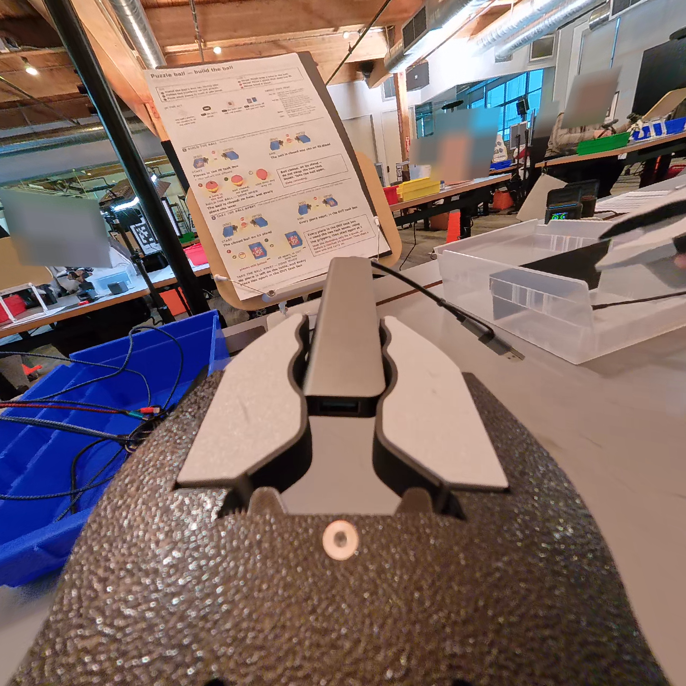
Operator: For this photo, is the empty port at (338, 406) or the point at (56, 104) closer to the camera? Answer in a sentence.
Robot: The nearer to the camera, of the empty port at (338, 406) and the point at (56, 104), is the empty port at (338, 406).
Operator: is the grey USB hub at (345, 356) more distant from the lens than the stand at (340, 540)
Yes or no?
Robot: Yes.
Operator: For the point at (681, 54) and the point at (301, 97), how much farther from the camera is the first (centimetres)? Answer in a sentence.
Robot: The range offset of the point at (681, 54) beyond the point at (301, 97) is 359 cm.
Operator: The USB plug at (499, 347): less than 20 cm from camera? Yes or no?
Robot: No.
